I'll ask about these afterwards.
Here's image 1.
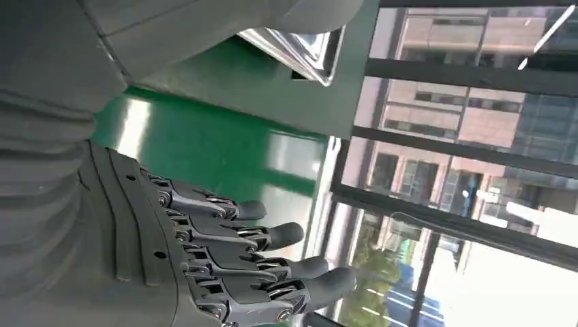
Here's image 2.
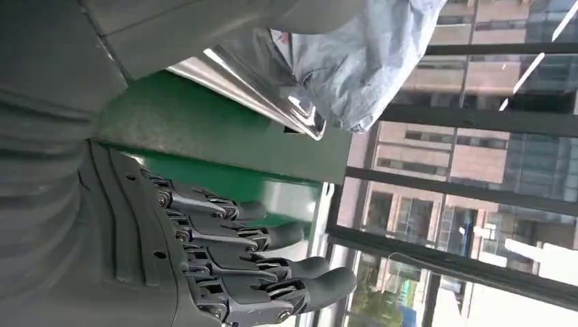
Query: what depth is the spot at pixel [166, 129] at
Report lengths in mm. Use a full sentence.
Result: The spot at pixel [166, 129] appears at a camera distance of 270 millimetres.
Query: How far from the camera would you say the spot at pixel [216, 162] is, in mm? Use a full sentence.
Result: The camera is separated from the spot at pixel [216, 162] by 337 millimetres.
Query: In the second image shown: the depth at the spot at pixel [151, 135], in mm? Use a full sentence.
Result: Relative to the camera, the spot at pixel [151, 135] sits at a depth of 255 millimetres.
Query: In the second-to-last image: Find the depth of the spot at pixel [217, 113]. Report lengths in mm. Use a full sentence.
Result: The range from the camera to the spot at pixel [217, 113] is 361 millimetres.
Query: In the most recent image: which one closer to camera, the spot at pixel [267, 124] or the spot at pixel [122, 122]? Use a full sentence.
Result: In the depth comparison of the spot at pixel [267, 124] and the spot at pixel [122, 122], the closer one is the spot at pixel [122, 122].
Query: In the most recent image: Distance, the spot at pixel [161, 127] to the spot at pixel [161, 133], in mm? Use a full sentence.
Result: The actual distance between the spot at pixel [161, 127] and the spot at pixel [161, 133] is close to 5 millimetres.
